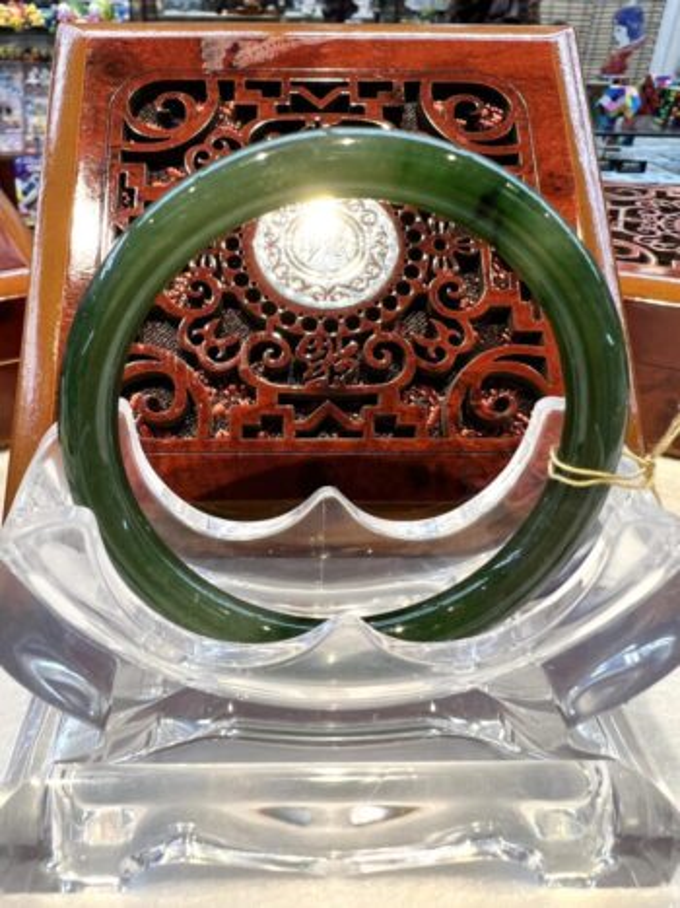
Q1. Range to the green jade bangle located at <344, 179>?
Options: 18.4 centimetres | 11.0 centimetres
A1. 18.4 centimetres

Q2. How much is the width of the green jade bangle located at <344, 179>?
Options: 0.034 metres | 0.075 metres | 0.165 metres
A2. 0.075 metres

